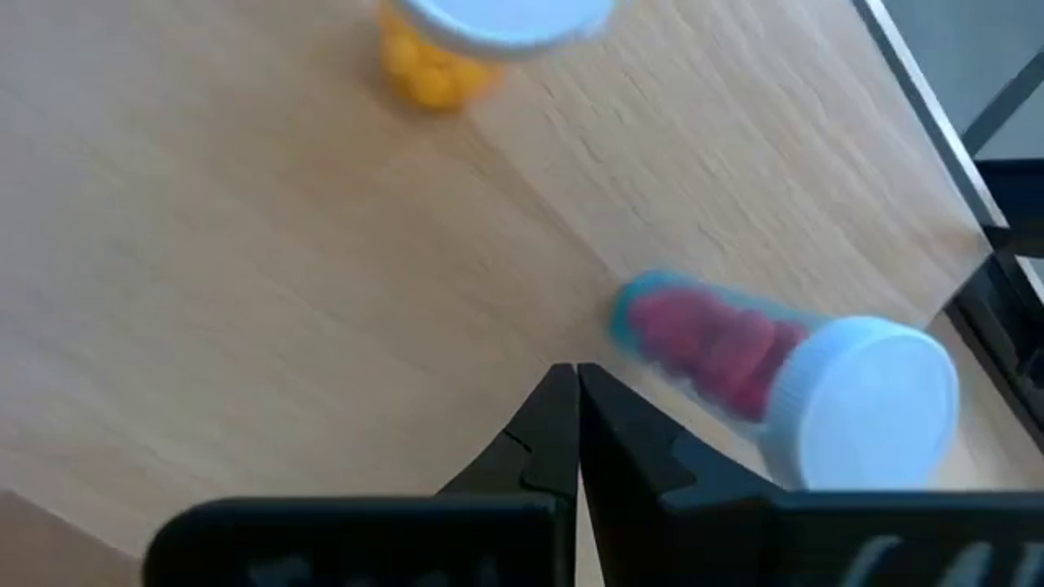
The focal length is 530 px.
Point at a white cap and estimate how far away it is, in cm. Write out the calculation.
Location: (506, 30)
Edges: (420, 29), (596, 29)
Apparent size = 596 - 420 = 176 px
Physical size ≈ 1.7 cm
Distance from the camera = focal length * physical size / apparent size = 530 * 1.7 / 176 = 5.1 cm
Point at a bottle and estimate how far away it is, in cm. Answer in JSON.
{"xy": [827, 385], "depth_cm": 7.8}
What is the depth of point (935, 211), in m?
0.145
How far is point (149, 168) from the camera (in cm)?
9.5
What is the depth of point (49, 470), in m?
0.100
